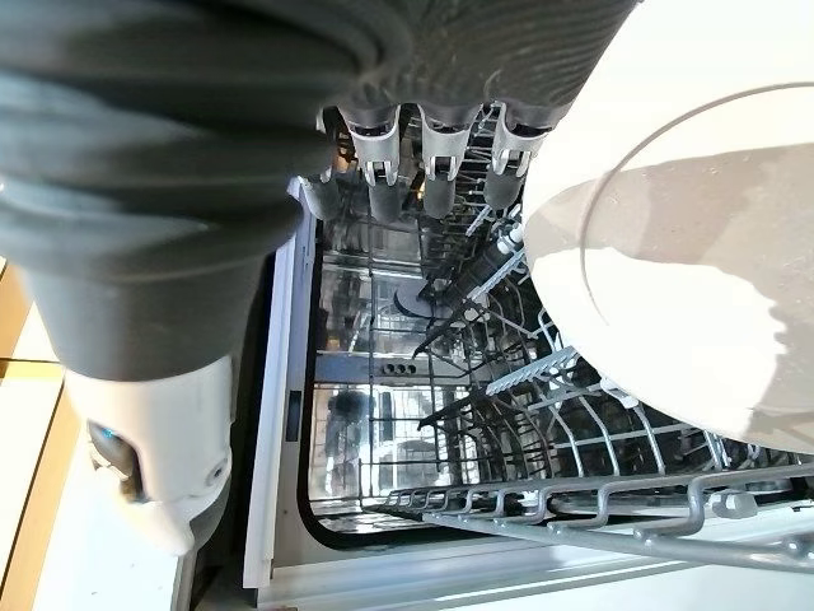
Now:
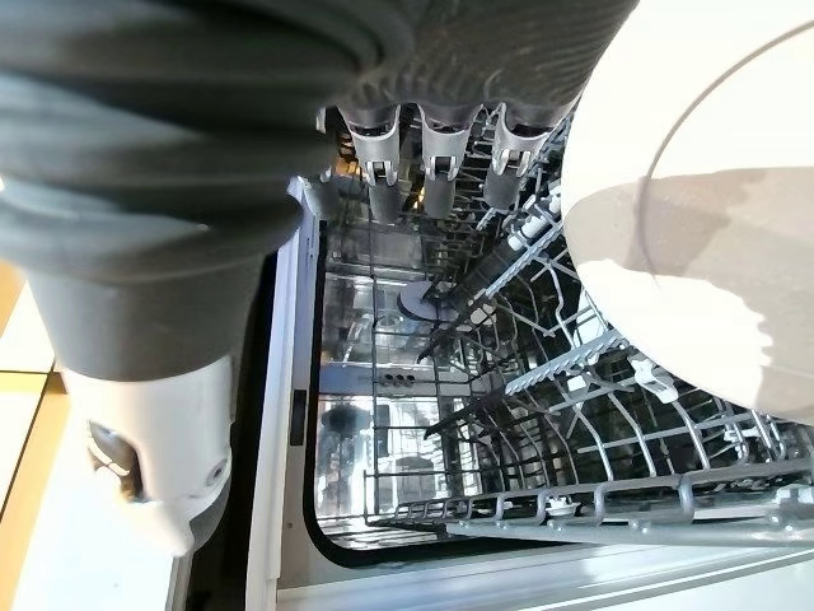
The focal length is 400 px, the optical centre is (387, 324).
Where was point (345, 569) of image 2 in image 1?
[333, 551]
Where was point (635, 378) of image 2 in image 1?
[600, 384]
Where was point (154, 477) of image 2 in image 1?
on the gripper
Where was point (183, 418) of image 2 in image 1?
on the gripper
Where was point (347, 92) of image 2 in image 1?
on the gripper
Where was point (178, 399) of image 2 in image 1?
on the gripper
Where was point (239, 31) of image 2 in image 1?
on the gripper
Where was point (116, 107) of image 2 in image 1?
on the gripper
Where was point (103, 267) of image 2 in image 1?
on the gripper
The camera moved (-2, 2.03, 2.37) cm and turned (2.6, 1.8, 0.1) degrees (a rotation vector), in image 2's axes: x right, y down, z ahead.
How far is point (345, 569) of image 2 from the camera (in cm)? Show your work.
Match in image 1: (333, 551)
Lens distortion: small
Corrected for the turn = (333, 551) rotated by (-2.6, -1.8, -0.1) degrees = (319, 577)
Parallax in x = 319 - 345 = -26 px
Pixels from centre = 319 - 387 = -68 px
Depth = (focal length · move right - pixels from centre · move ahead) / parallax = (400 · (-2) - (-68) · 2.37) / (-26) = (-800 - (-161.16)) / (-26) = -638.84 / (-26) = 24.6 cm
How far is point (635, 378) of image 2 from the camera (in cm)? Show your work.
Match in image 1: (600, 384)
Lens distortion: small
Corrected for the turn = (600, 384) rotated by (-2.6, -1.8, -0.1) degrees = (586, 401)
Parallax in x = 586 - 635 = -49 px
Pixels from centre = 586 - 387 = 199 px
Depth = (focal length · move right - pixels from centre · move ahead) / parallax = (400 · (-2) - 199 · 2.37) / (-49) = (-800 - 471.63) / (-49) = -1271.63 / (-49) = 26.0 cm
